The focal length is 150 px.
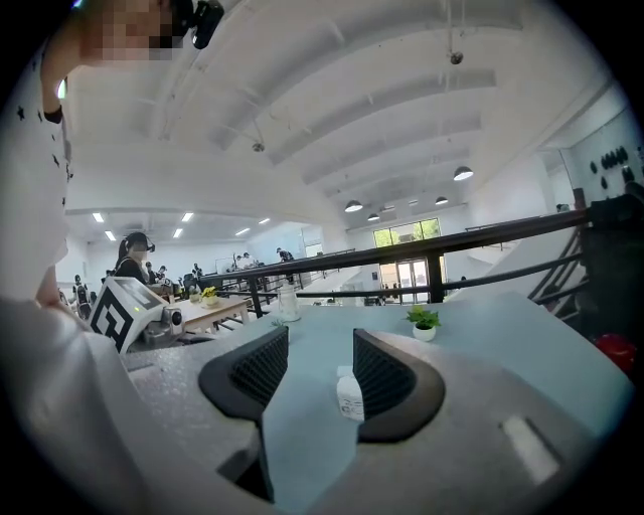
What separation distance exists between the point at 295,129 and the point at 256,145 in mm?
1347

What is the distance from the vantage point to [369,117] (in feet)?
8.55

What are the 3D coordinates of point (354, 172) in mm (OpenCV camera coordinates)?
(1183, -2696, 4618)

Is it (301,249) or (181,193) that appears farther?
(301,249)

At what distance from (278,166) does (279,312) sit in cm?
431.4

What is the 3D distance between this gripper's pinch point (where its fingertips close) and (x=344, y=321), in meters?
0.55

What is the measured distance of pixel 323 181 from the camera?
4.99 metres

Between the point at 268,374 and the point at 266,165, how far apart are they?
451.5 cm

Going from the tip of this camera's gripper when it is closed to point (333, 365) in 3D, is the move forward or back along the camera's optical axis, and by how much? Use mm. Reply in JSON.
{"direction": "forward", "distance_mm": 238}

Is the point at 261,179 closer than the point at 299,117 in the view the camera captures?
No

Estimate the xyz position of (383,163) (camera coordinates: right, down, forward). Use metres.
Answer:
(2.056, -2.868, 4.196)

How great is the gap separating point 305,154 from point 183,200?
3.17 meters

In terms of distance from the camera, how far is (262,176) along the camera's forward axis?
3.67 m

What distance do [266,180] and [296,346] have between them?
4255 millimetres

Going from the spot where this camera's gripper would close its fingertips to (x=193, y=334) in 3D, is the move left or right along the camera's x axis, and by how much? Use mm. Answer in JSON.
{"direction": "left", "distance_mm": 162}

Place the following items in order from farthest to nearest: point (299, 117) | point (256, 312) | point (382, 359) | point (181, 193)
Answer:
point (299, 117) → point (181, 193) → point (256, 312) → point (382, 359)

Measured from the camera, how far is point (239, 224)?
5516 mm

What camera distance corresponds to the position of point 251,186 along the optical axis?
3.41m

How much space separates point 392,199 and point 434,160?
226.1cm

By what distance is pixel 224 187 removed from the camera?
2.86 meters

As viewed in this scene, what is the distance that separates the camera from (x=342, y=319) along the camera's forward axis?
2.040 ft

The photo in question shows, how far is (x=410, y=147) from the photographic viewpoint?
341.8 centimetres

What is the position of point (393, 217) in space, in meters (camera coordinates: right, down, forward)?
(3.052, -1.473, 5.743)

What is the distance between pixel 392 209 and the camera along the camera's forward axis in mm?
5793

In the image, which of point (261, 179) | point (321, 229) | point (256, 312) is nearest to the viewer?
point (256, 312)

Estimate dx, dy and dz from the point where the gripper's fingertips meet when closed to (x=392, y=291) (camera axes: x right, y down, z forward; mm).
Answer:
(393, 142, 630)
